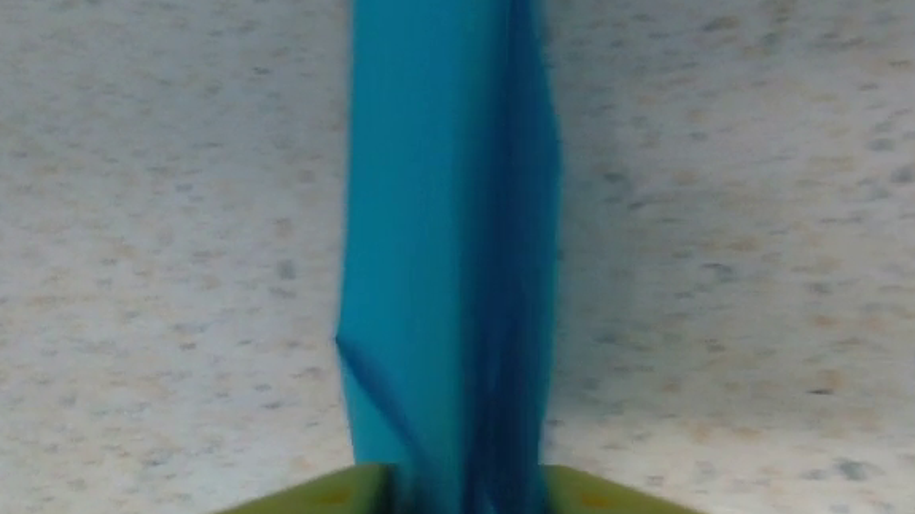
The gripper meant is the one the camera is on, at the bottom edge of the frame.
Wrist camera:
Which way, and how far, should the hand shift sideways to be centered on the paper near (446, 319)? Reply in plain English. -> 0.4 centimetres to the left, roughly.
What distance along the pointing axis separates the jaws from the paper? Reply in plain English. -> Roughly 5.1 centimetres ahead of the tips.
